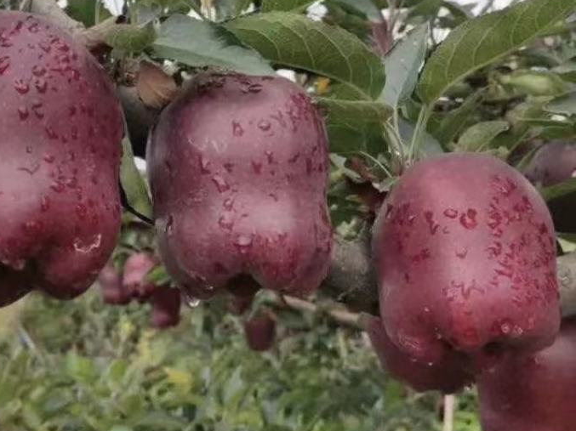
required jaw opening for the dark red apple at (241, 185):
0.07 meters.
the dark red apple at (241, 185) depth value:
0.57 meters.
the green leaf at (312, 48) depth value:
0.59 meters.
